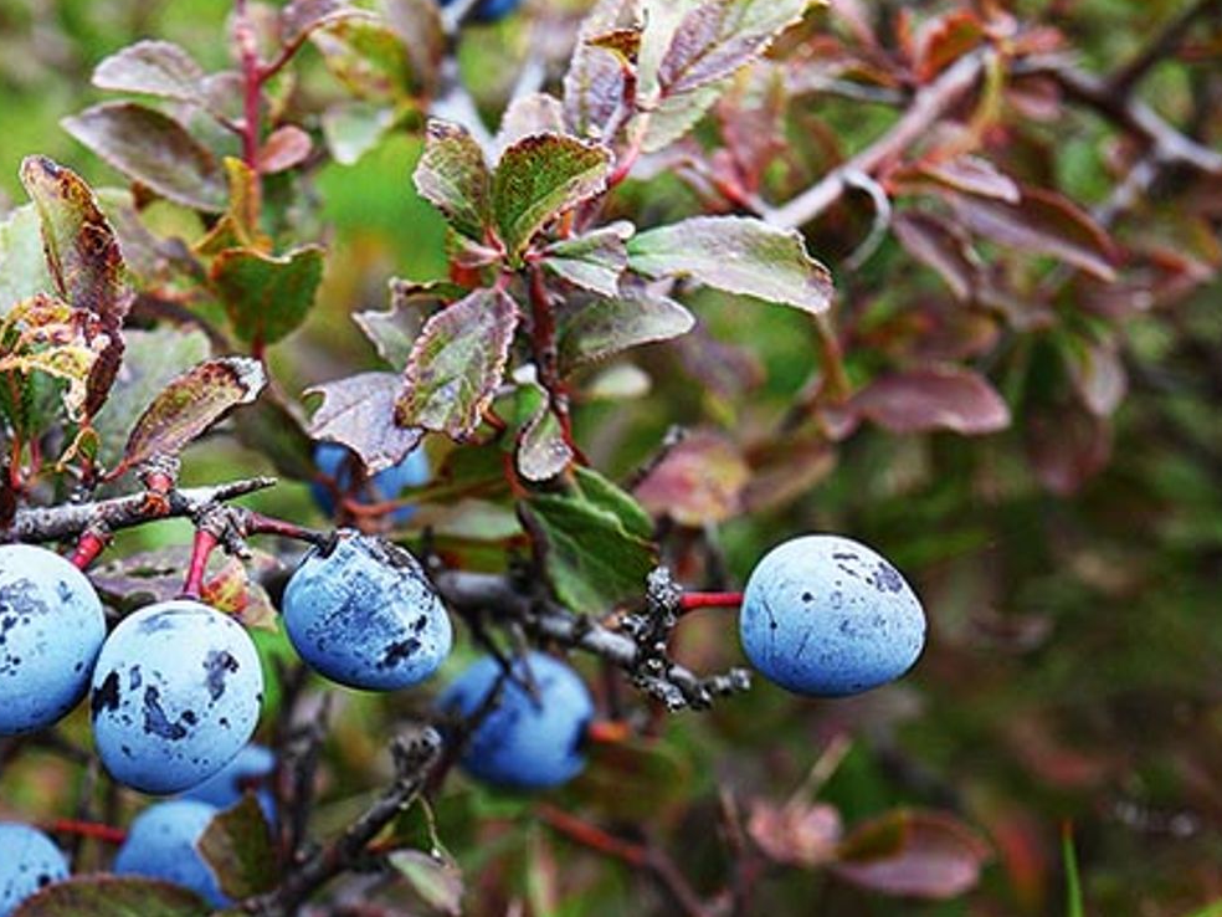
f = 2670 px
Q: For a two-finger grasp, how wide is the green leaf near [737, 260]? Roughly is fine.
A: About 6 millimetres.
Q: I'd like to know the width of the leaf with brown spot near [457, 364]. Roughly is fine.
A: About 7 millimetres.
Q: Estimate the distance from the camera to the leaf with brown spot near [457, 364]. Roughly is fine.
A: About 202 millimetres.
